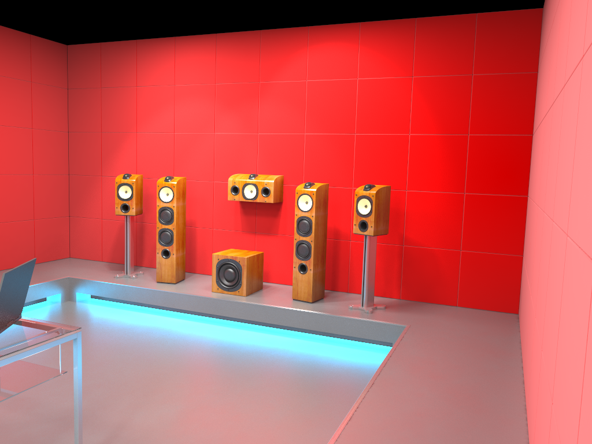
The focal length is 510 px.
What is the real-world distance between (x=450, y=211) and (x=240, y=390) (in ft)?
7.85

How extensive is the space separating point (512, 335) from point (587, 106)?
2.87 metres

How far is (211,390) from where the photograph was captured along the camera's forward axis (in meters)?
3.25

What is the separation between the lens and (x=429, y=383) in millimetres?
2863

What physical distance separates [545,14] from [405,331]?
2.49 metres

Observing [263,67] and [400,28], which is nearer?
[400,28]

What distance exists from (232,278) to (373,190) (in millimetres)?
1515

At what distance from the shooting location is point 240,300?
4.46 metres

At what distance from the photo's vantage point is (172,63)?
543cm

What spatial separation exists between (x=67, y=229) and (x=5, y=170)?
1066 millimetres

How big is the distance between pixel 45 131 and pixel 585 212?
584 cm

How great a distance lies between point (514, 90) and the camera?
4204 mm

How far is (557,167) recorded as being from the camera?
190cm

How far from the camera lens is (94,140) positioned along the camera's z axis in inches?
233

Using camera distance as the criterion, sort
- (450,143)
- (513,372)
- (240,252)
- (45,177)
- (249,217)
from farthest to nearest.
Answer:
(45,177), (249,217), (240,252), (450,143), (513,372)

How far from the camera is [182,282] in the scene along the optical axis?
5.08 metres

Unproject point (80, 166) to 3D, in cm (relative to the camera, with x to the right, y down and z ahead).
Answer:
(-253, -65, 602)

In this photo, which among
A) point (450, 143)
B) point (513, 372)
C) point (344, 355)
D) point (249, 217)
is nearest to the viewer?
point (513, 372)

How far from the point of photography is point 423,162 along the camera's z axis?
4.53m

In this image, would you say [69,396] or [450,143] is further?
[450,143]

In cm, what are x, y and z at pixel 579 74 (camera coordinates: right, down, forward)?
(81, -42, 146)

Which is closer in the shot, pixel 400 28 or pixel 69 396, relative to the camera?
pixel 69 396

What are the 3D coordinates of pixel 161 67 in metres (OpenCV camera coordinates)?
(-1.45, -1.65, 5.49)
